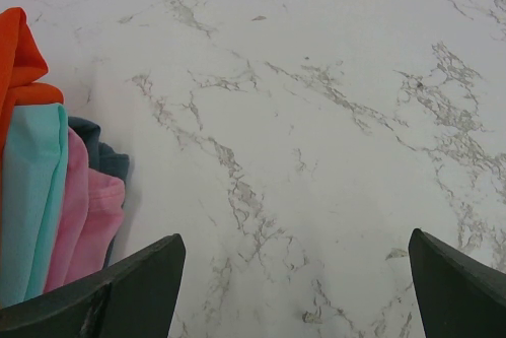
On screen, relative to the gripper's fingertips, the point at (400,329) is lower.
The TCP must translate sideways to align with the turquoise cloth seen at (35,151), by 11.7 cm to the left.
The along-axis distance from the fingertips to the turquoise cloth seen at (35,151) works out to 4.7 cm.
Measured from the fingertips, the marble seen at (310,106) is 16.0 cm away.
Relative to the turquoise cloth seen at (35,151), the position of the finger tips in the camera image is lower.
